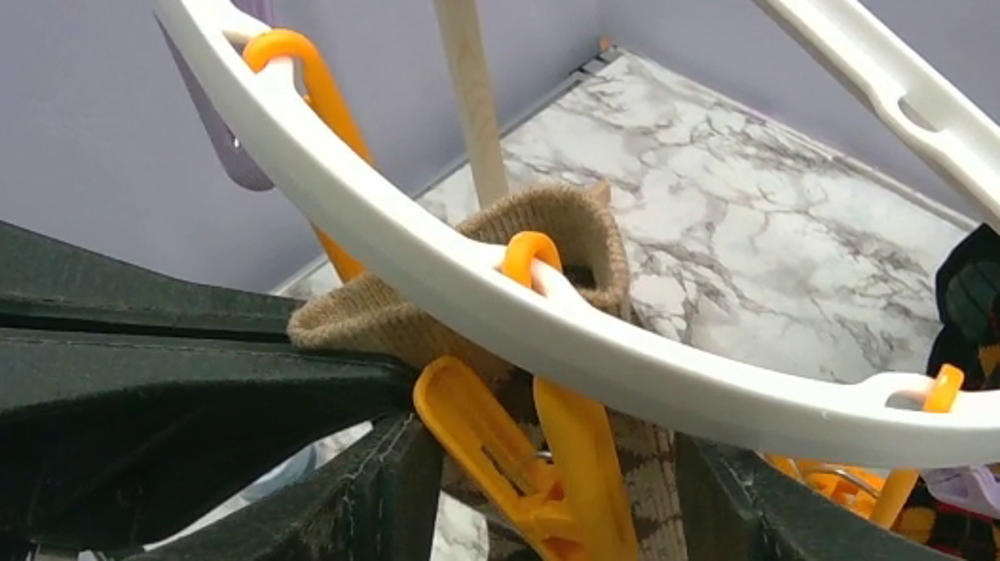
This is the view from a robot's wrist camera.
### If something were placed exactly halfway between the orange clip at x=562, y=493 and the tan argyle sock at x=372, y=311, would it appear to the right of the orange clip at x=562, y=493?
no

### Scanning the photo from top to bottom, do you reach the orange clip at x=562, y=493 before the tan argyle sock at x=372, y=311?
no

### To find the tan argyle sock at x=372, y=311 in the image after spotting the orange clip at x=562, y=493, should I look left or right?
left

